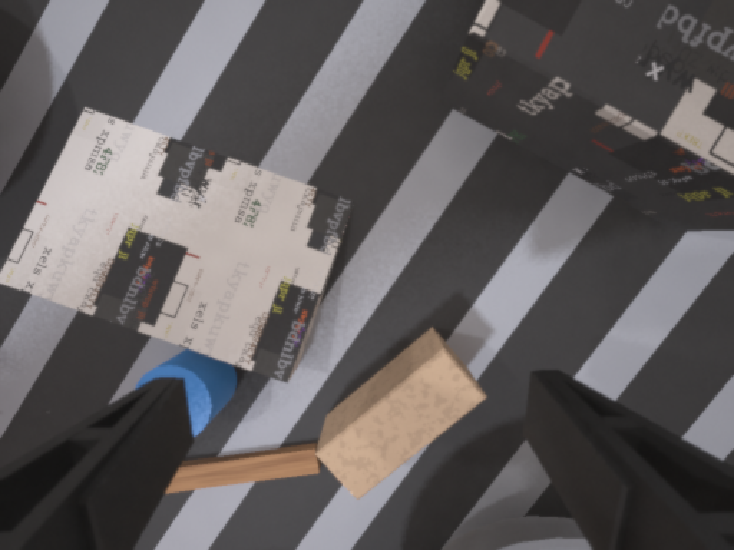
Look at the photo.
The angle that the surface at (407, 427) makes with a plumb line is 90 degrees.
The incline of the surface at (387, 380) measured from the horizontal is 90 degrees.
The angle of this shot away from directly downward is 6 degrees.
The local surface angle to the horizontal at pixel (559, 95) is 90 degrees.
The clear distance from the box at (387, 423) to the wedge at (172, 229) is 2.2 cm.
